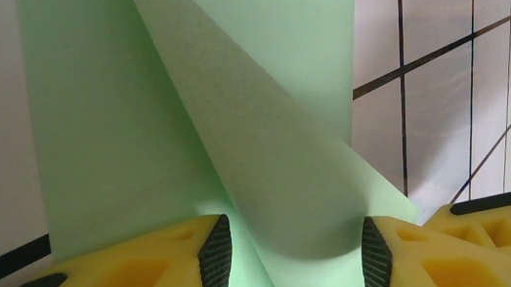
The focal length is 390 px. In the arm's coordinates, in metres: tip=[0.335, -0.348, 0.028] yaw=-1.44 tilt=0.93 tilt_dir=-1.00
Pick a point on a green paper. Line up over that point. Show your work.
Green paper: at (302, 191)
Going straight down, the gripper lands at: (267, 221)
Error right in the picture ≈ 0.009 m
Error up in the picture ≈ 0.007 m
Picture right, in the arm's axes = (cos(yaw), sin(yaw)) = (cos(-1.44), sin(-1.44)) = (0.130, -0.991)
Picture up, in the arm's axes = (-sin(yaw), cos(yaw)) = (0.991, 0.130)
Move = error right · picture right + error up · picture up = 0.009 · (0.130, -0.991) + 0.007 · (0.991, 0.130) = (0.008, -0.008) m
New position = tip + move = (0.335, -0.348) + (0.008, -0.008) = (0.343, -0.356) m
Distance to move = √(0.008² + (-0.008)²) = 0.011 m
Lined up before the move (within 0.02 m)? 0.011 < 0.02, so yes
